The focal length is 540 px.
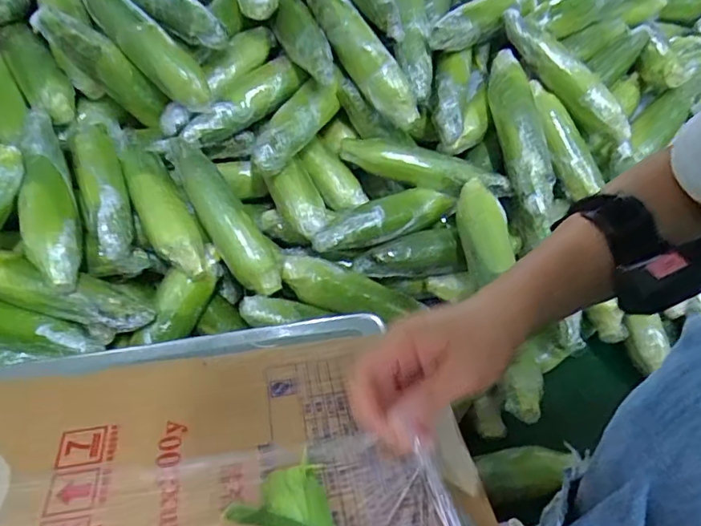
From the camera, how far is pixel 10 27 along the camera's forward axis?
67.8 centimetres

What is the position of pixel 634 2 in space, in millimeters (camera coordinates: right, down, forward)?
(461, -424, 883)

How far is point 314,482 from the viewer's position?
0.291m

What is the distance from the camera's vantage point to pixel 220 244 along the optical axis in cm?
62.8

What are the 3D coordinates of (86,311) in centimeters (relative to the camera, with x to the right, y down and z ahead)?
(-28.2, 5.2, 58.0)

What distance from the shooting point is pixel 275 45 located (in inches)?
29.47

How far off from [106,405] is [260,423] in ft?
0.344

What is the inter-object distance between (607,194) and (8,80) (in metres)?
0.690

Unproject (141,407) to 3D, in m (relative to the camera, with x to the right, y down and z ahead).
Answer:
(-0.141, 0.098, 0.366)

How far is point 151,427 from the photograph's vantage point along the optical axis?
35.6 cm

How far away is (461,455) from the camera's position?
0.375m

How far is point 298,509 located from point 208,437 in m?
0.102

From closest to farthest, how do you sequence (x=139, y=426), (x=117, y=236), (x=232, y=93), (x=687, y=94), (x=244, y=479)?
(x=244, y=479) → (x=139, y=426) → (x=117, y=236) → (x=232, y=93) → (x=687, y=94)

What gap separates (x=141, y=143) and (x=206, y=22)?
173 millimetres

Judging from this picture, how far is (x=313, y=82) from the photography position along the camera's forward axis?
26.57 inches

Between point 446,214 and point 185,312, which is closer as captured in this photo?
point 185,312

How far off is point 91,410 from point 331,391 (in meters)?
0.160

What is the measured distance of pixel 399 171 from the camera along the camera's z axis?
72.3cm

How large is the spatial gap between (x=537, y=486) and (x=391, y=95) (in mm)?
493

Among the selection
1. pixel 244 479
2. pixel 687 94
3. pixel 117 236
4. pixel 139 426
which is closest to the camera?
pixel 244 479

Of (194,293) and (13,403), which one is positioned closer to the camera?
(13,403)

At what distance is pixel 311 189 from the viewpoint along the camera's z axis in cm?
70.2

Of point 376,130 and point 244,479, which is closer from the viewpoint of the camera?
point 244,479
